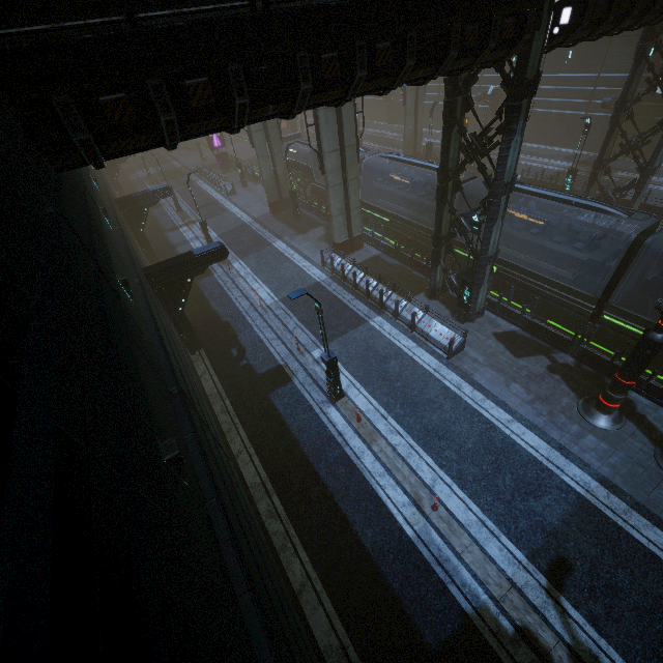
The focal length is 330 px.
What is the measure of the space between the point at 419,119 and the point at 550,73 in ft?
42.4

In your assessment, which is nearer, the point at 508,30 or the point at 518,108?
the point at 508,30

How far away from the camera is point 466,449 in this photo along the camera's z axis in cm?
1166

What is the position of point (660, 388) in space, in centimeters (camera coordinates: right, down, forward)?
(1162, 203, 1171)

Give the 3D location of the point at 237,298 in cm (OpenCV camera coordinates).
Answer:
(-578, -201, 2042)

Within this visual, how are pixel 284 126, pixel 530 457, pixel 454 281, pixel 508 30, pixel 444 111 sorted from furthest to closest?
pixel 284 126 > pixel 454 281 > pixel 444 111 > pixel 530 457 > pixel 508 30

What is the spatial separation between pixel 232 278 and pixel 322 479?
15.3 meters

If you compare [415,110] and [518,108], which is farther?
[415,110]

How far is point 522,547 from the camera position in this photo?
30.7 ft

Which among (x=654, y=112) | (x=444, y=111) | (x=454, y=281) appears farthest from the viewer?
(x=654, y=112)

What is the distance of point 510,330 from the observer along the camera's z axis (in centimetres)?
1559

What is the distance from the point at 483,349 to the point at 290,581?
11585 mm

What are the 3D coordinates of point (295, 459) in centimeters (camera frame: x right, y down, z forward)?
(-131, 469, 1216)

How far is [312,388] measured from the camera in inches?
571

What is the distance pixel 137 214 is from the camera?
22938 mm

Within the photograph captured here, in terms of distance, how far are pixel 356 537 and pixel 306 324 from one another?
10367 mm

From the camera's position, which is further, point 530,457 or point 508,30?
point 530,457

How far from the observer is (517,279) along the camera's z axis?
53.2 feet

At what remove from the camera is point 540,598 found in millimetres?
8523

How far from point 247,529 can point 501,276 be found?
16178 mm

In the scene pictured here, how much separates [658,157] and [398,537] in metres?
23.8

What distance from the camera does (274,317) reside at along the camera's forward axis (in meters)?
18.5

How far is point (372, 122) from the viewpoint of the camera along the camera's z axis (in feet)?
173
